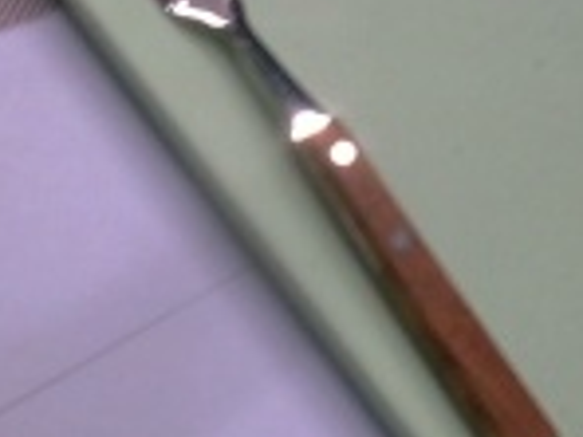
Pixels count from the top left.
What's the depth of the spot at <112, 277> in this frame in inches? Estimated at 7.9 inches.
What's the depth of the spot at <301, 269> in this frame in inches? Estimated at 8.5 inches.
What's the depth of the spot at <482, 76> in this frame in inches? Estimated at 10.8 inches.
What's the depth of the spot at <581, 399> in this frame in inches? Estimated at 8.8 inches.
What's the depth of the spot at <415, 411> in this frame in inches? Estimated at 8.1 inches.
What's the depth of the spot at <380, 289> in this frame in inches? Estimated at 8.7 inches.
